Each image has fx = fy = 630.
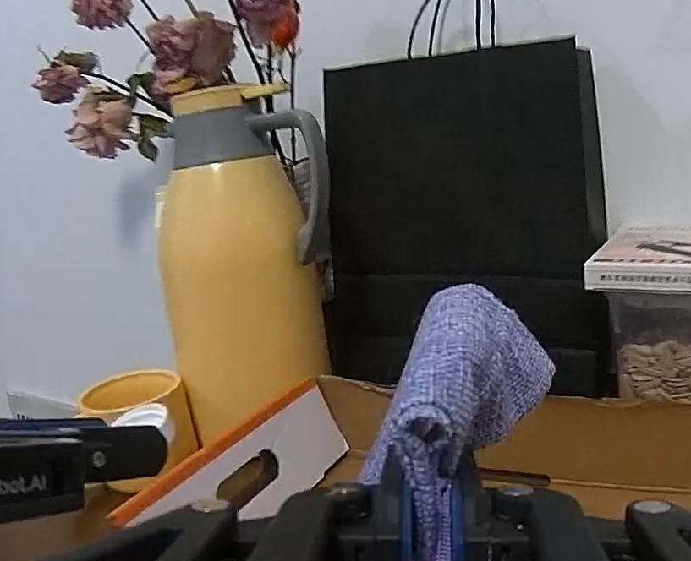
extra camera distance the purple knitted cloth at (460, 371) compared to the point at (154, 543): 4.4 cm
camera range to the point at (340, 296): 62.6 cm
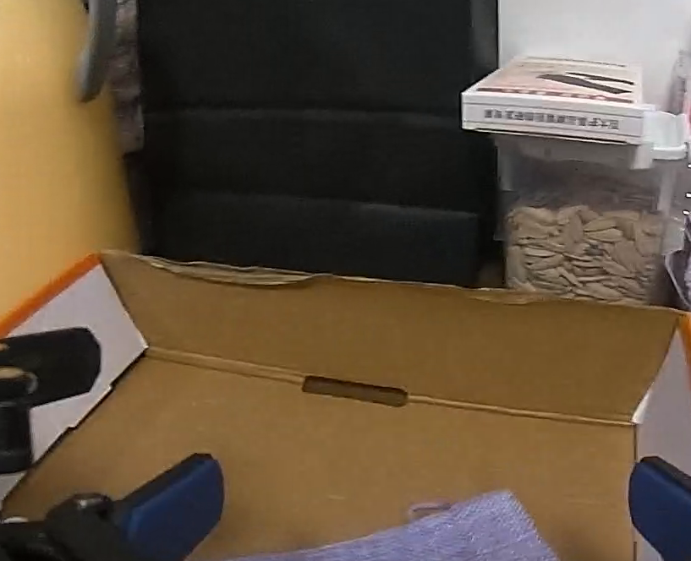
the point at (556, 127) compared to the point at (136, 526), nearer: the point at (136, 526)
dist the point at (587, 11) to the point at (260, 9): 23.7 cm
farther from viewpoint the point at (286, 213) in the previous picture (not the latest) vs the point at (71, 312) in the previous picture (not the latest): the point at (71, 312) in the previous picture (not the latest)
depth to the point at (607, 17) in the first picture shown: 53.3 cm
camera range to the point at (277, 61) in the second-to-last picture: 47.3 cm
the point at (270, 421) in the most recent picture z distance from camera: 32.2 cm
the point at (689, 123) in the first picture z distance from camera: 52.0 cm
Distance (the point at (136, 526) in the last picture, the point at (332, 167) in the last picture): 34.3 cm
